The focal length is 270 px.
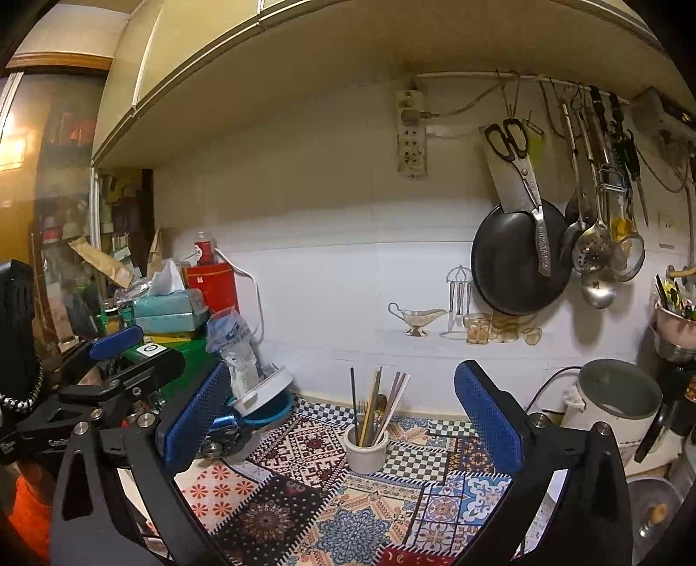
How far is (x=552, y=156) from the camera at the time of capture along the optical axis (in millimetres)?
370

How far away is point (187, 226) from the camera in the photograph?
79.0 cm

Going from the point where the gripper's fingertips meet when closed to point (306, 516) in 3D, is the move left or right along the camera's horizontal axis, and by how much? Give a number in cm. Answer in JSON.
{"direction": "left", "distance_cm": 6.4}

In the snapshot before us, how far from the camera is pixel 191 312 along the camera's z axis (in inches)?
23.46

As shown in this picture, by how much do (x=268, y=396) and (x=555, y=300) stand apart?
686 millimetres

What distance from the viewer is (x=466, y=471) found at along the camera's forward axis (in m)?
0.424

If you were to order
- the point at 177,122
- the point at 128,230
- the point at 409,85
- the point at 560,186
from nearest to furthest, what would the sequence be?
the point at 560,186 → the point at 409,85 → the point at 177,122 → the point at 128,230

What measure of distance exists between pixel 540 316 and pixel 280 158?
71.8 cm

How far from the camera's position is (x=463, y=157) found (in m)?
0.458

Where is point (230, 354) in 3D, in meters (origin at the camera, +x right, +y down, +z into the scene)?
(-0.262, 0.158, 0.591)

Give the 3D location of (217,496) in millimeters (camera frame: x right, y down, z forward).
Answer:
(-253, 431, 384)

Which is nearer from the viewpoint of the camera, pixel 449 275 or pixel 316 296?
pixel 449 275

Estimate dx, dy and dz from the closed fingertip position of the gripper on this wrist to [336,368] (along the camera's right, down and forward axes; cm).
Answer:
(-1.2, 17.6, 55.6)

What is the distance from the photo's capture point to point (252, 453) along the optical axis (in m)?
0.533

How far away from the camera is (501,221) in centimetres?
40.0

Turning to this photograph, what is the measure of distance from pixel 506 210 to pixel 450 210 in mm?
129

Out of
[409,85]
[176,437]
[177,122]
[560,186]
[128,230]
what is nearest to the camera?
[176,437]

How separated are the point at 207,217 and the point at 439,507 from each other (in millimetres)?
953

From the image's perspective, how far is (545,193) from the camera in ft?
1.301

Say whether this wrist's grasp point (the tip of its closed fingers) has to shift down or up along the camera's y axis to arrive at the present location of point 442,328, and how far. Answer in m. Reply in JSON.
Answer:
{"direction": "down", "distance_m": 0.052}

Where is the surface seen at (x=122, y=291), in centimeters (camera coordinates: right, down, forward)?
(-67.8, 1.3, 63.5)

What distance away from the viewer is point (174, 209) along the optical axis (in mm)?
803

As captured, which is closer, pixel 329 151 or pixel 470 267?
pixel 470 267

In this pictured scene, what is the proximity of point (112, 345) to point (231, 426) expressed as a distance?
1.560 feet

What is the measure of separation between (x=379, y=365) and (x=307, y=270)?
0.962 feet

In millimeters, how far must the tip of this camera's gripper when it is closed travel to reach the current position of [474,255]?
416

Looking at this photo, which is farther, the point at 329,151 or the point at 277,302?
the point at 277,302
